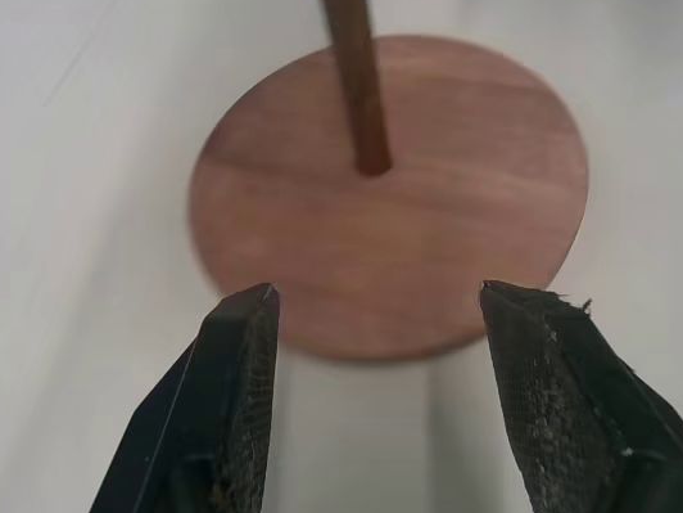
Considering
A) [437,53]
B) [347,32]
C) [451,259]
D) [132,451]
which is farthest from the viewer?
[437,53]

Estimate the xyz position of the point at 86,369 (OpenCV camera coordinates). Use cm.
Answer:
(-8.5, 3.8, 16.9)

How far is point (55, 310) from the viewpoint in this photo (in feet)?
0.602

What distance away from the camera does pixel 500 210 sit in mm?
160

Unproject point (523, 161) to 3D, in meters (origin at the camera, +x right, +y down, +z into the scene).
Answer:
(0.060, -0.031, 0.169)

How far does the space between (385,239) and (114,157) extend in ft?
0.432

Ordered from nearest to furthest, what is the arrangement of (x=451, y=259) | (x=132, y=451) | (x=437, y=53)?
(x=132, y=451), (x=451, y=259), (x=437, y=53)

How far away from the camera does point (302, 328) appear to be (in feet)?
0.491

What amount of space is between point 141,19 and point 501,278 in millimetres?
245

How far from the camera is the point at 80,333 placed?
177mm

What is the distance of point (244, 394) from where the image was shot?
0.070m

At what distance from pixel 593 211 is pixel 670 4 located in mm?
110

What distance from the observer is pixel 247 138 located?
0.637 feet

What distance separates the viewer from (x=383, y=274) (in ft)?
0.508

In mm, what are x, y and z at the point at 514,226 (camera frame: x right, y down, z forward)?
(53, -9, 157)

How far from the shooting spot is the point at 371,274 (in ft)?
0.510

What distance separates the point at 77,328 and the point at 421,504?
0.422 ft

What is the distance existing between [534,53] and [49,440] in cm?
22.6

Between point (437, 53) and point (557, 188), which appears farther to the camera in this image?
point (437, 53)

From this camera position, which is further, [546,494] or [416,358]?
[416,358]

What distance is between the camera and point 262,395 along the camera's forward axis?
8.2 centimetres

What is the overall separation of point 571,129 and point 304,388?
0.123 meters

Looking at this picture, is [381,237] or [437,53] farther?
[437,53]
